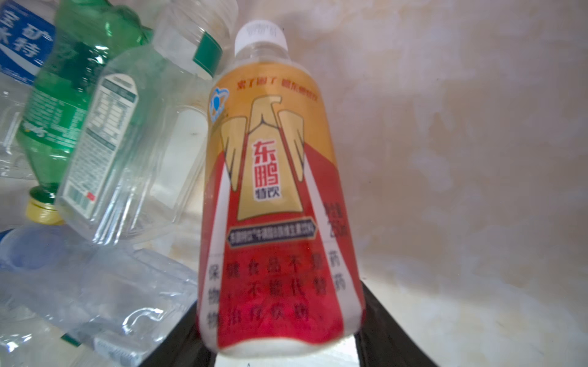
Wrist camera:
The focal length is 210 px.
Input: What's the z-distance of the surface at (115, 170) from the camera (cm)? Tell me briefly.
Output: Approximately 11.3 cm.
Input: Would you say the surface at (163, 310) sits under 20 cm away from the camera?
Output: Yes.
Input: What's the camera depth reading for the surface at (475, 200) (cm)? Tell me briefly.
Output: Close to 11.3 cm.
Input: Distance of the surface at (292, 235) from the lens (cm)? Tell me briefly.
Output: Around 6.2 cm.
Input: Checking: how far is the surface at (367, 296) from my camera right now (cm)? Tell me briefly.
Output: It's roughly 7.8 cm from the lens.
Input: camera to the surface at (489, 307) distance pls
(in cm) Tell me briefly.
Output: Maybe 10.9 cm.
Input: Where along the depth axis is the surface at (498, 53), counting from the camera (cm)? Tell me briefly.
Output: About 11.3 cm from the camera.
